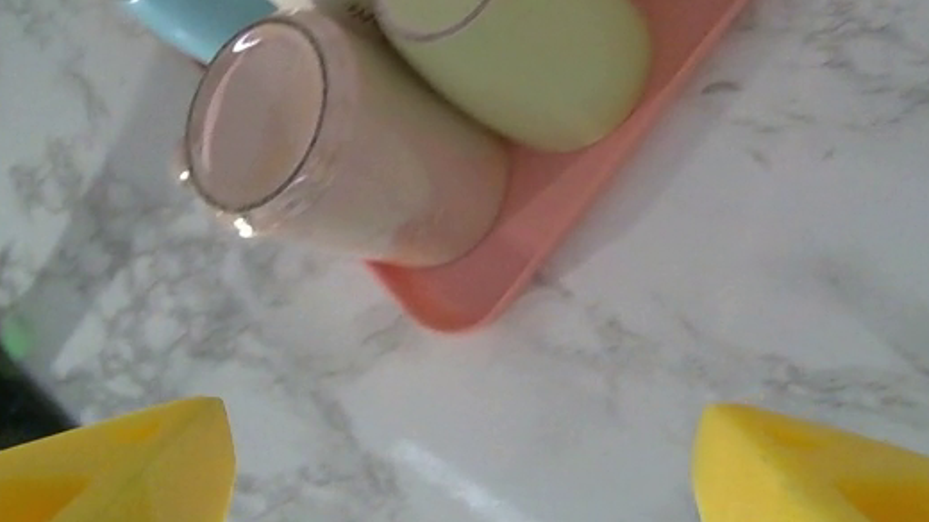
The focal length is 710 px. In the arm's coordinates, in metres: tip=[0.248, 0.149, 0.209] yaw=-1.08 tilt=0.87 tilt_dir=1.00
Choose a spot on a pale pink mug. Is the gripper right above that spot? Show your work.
Pale pink mug: pixel (336, 149)
Where the gripper would land: (735, 399)
Offset right in the image ≈ -0.097 m
Offset up in the image ≈ 0.080 m
Image right, in the arm's axes = (cos(yaw), sin(yaw)) = (cos(-1.08), sin(-1.08)) = (0.471, -0.882)
Image up, in the arm's axes = (-sin(yaw), cos(yaw)) = (0.882, 0.471)
Move = offset right × image right + offset up × image up = -0.097 × (0.471, -0.882) + 0.080 × (0.882, 0.471) = (0.025, 0.123) m
Goal = tip + move = (0.248, 0.149) + (0.025, 0.123) = (0.273, 0.272) m
Length of the move = √(0.025² + 0.123²) = 0.126 m
Lined up (within 0.02 m)? 0.126 ≥ 0.02, so no
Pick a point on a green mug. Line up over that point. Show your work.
Green mug: pixel (513, 24)
Where the gripper would land: (735, 399)
Offset right in the image ≈ -0.039 m
Offset up in the image ≈ 0.118 m
Image right, in the arm's axes = (cos(yaw), sin(yaw)) = (cos(-1.08), sin(-1.08)) = (0.471, -0.882)
Image up, in the arm's axes = (-sin(yaw), cos(yaw)) = (0.882, 0.471)
Move = offset right × image right + offset up × image up = -0.039 × (0.471, -0.882) + 0.118 × (0.882, 0.471) = (0.086, 0.090) m
Goal = tip + move = (0.248, 0.149) + (0.086, 0.090) = (0.334, 0.239) m
Length of the move = √(0.086² + 0.090²) = 0.124 m
Lined up to begin with (within 0.02 m)? 0.124 ≥ 0.02, so no
